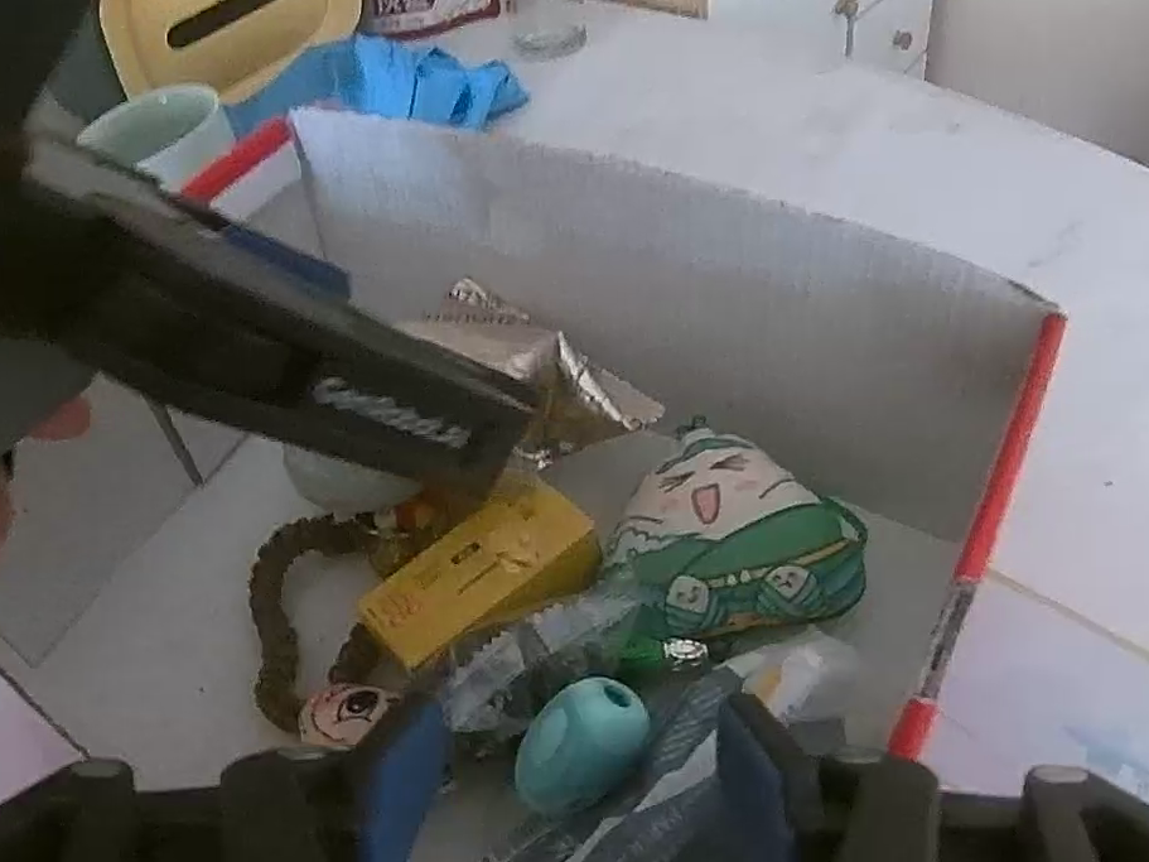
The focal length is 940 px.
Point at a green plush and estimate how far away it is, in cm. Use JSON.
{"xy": [738, 550], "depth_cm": 26.6}
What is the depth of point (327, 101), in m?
0.481
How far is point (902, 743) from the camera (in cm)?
15.8
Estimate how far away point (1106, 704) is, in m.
0.264
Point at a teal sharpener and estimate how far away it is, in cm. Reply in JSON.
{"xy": [580, 746], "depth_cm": 22.3}
